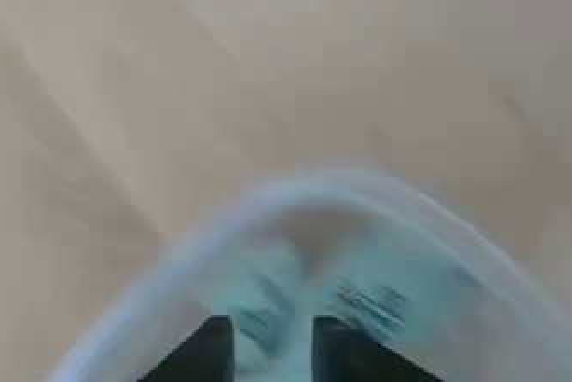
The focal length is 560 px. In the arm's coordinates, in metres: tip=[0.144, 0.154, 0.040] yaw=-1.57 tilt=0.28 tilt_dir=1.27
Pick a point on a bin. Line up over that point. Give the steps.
Bin: at (179, 300)
Where the gripper would land: (301, 263)
Error right in the picture ~ -0.036 m
Error up in the picture ~ -0.014 m
Picture right, in the arm's axes = (cos(yaw), sin(yaw)) = (cos(-1.57), sin(-1.57)) = (0.001, -1.000)
Picture up, in the arm's axes = (-sin(yaw), cos(yaw)) = (1.000, 0.001)
Move = error right * picture right + error up * picture up = -0.036 * (0.001, -1.000) + (-0.014) * (1.000, 0.001) = (-0.014, 0.036) m
New position = tip + move = (0.144, 0.154) + (-0.014, 0.036) = (0.130, 0.190) m
Distance to move = sqrt((-0.014)**2 + 0.036**2) = 0.039 m
Already lined up (within 0.02 m)? 0.039 >= 0.02, so no
